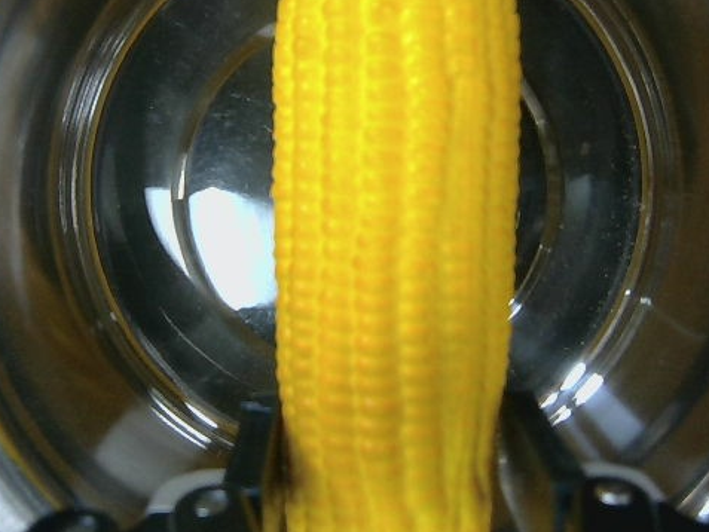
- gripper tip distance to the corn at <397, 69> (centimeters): 8
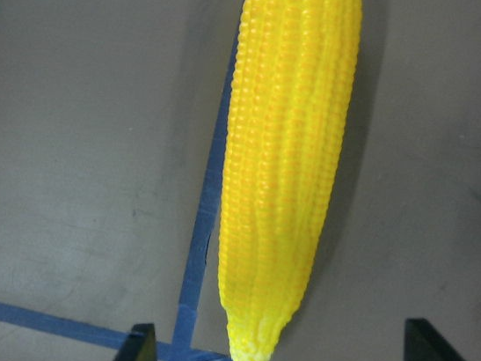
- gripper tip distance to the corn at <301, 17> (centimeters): 12
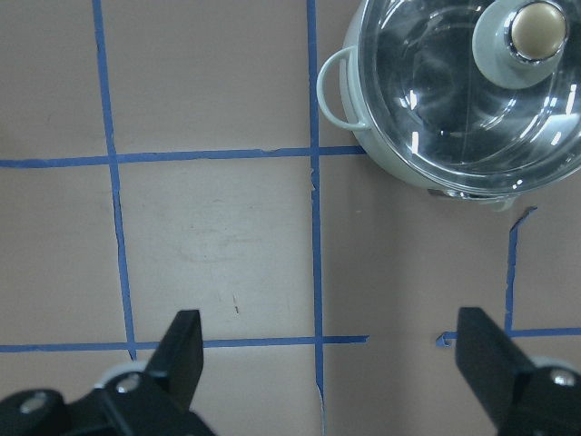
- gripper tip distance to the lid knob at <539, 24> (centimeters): 26
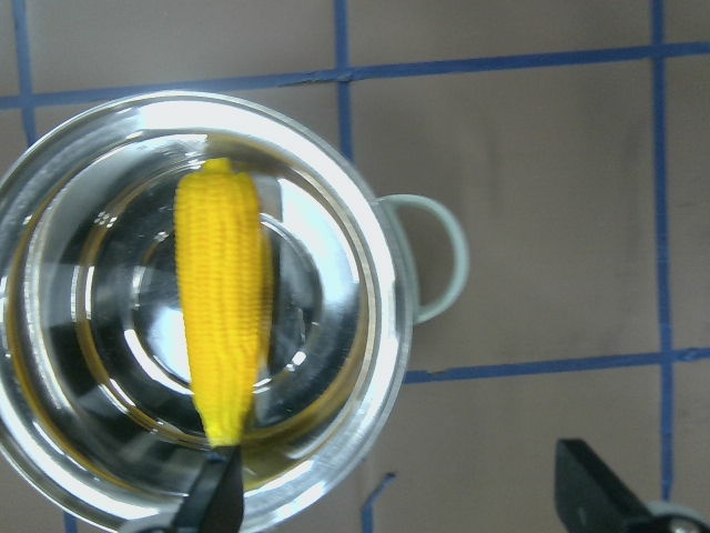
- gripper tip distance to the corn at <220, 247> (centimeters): 18
